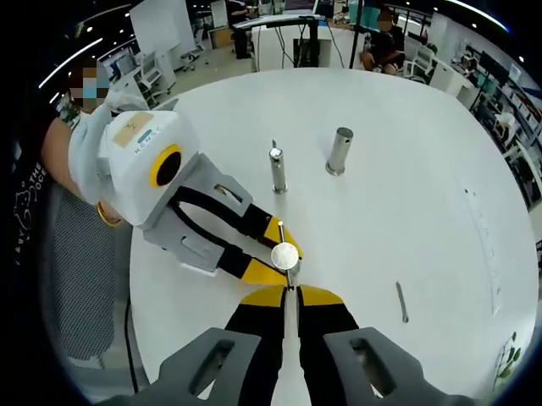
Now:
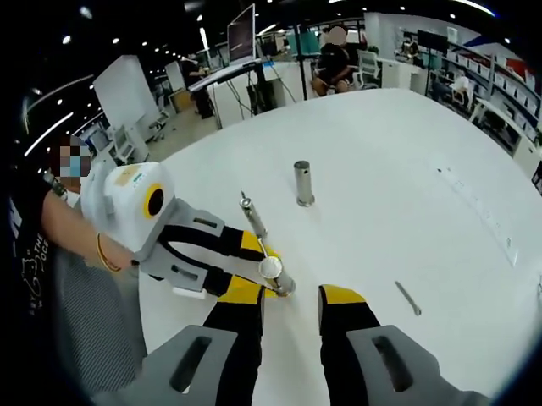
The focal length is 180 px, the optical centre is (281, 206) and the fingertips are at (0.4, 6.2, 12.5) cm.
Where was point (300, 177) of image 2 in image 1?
[339, 144]
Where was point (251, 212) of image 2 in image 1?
[280, 166]
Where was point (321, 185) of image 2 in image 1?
[354, 158]
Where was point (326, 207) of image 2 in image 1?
[353, 182]
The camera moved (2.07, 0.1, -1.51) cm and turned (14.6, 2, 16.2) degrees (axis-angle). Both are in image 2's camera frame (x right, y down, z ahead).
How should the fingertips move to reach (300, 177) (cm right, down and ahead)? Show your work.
In image 1: (339, 144)
Lens distortion: too large to triangulate
Depth ~ 21.8 cm
Right of the camera = (x - centre x) * depth / focal length = (300 - 281) * 21.8 / 180 = 2.3 cm
Down from the camera = (y - centre y) * depth / focal length = (177 - 206) * 21.8 / 180 = -3.5 cm
From the fingertips = (right, down, depth) - fingertips = (2.3, -3.5, 21.8) - (0.4, 6.2, 12.5) = (1.9, -9.7, 9.3) cm
Would the fingertips close on that exact spot? no
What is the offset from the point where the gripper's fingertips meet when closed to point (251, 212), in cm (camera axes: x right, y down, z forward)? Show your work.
In image 1: (280, 166)
Lens distortion: small
With the camera's turn undone = (280, 166) rotated by (-14.6, -2, -16.2) degrees = (269, 215)
Disparity in x = 269 - 251 = 18 px
Pixels from centre = 269 - 281 = -12 px
Depth = (focal length * move right - pixels from centre * move ahead) / disparity = (180 * 2.07 - (-12) * (-1.51)) / 18 = (372.6 - 18.12) / 18 = 354.48 / 18 = 19.7 cm
Right of the camera = (x - centre x) * depth / focal length = (251 - 281) * 19.7 / 180 = -3.3 cm
Down from the camera = (y - centre y) * depth / focal length = (212 - 206) * 19.7 / 180 = 0.7 cm
From the fingertips = (right, down, depth) - fingertips = (-3.3, 0.7, 19.7) - (0.4, 6.2, 12.5) = (-3.7, -5.5, 7.2) cm
Would the fingertips close on that exact spot? no
